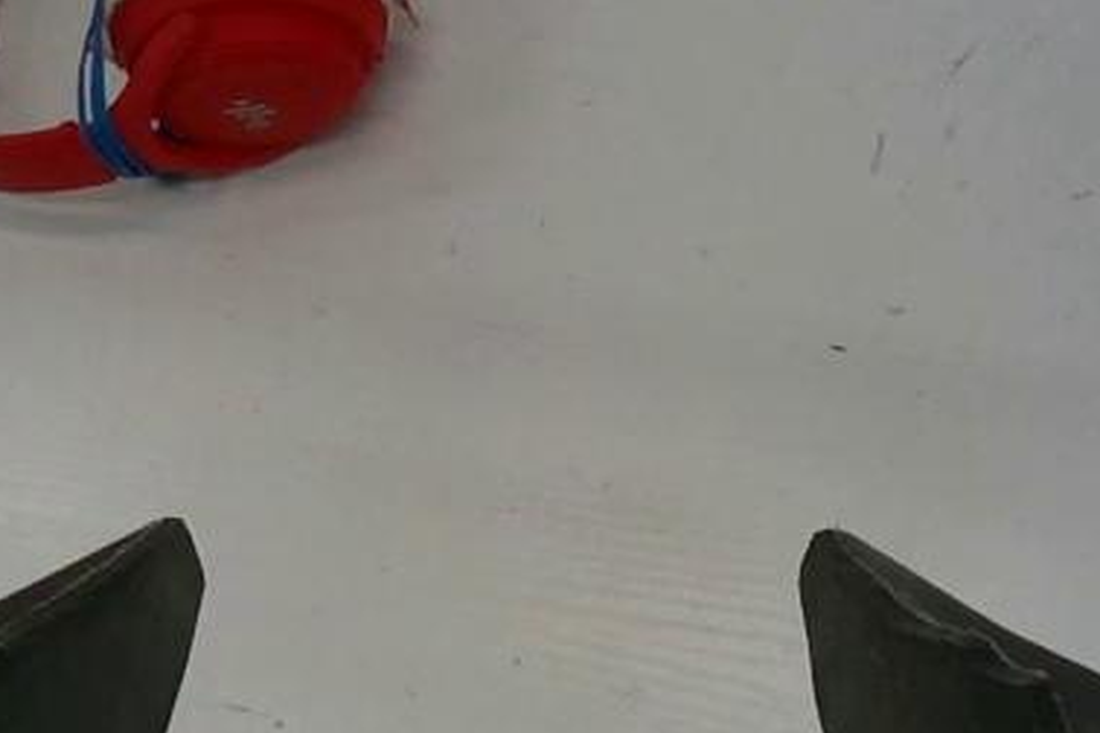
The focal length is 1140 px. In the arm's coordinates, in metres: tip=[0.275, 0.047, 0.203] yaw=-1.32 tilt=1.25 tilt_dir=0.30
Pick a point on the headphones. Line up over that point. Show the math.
Headphones: at (242, 4)
Spot straight below the gripper: (609, 717)
Error right in the picture ≈ -0.099 m
Error up in the picture ≈ 0.194 m
Picture right, in the arm's axes = (cos(yaw), sin(yaw)) = (cos(-1.32), sin(-1.32)) = (0.248, -0.969)
Picture up, in the arm's axes = (-sin(yaw), cos(yaw)) = (0.969, 0.248)
Move = error right · picture right + error up · picture up = -0.099 · (0.248, -0.969) + 0.194 · (0.969, 0.248) = (0.163, 0.144) m
Target = tip + move = (0.275, 0.047) + (0.163, 0.144) = (0.438, 0.191) m
Distance to move = √(0.163² + 0.144²) = 0.217 m
Already lined up (within 0.02 m)? 0.217 ≥ 0.02, so no
